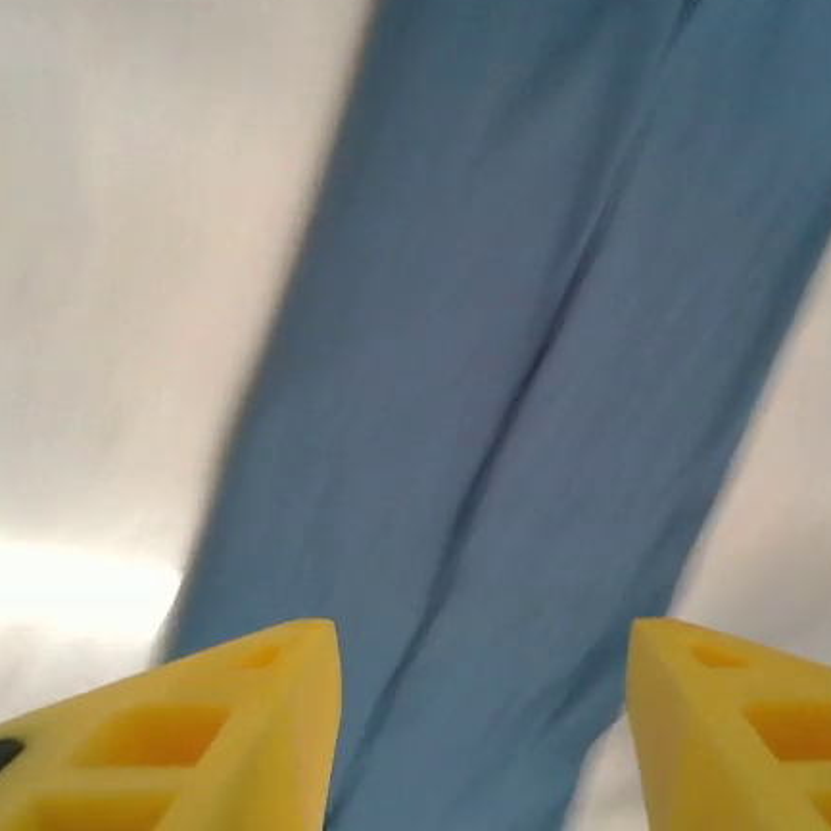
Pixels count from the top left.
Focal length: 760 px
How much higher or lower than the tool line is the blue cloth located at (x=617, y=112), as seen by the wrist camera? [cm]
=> 4.1 centimetres up
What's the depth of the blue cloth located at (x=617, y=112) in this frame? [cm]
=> 24.5 centimetres
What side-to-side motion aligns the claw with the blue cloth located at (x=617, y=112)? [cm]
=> 4.6 centimetres right
